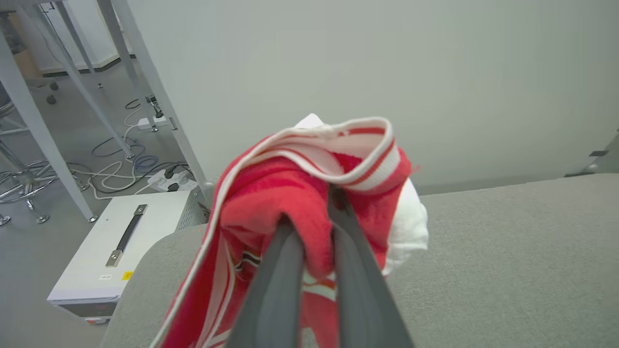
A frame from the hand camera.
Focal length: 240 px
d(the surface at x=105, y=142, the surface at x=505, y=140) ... 180 centimeters
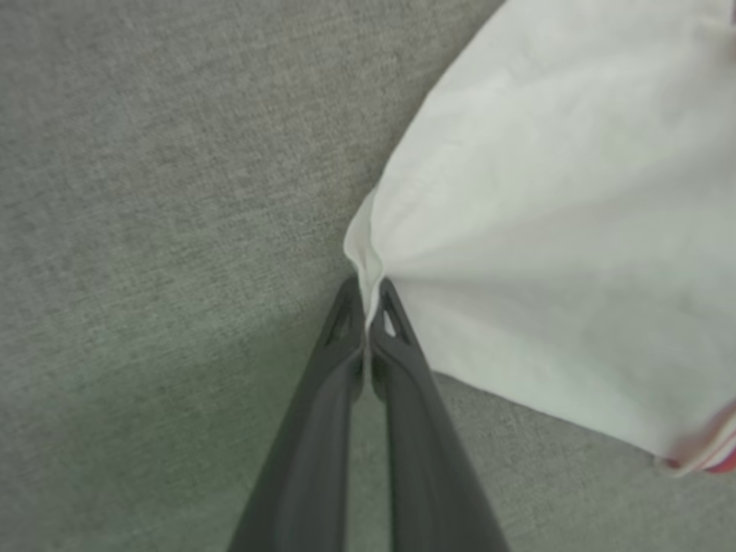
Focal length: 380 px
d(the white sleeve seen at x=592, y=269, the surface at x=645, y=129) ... 4 centimeters
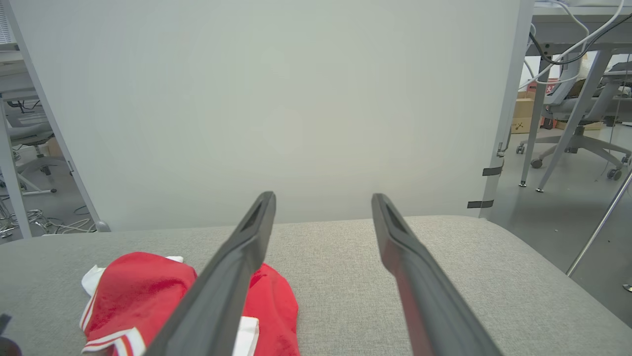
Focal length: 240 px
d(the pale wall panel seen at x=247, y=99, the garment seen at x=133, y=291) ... 46 centimeters
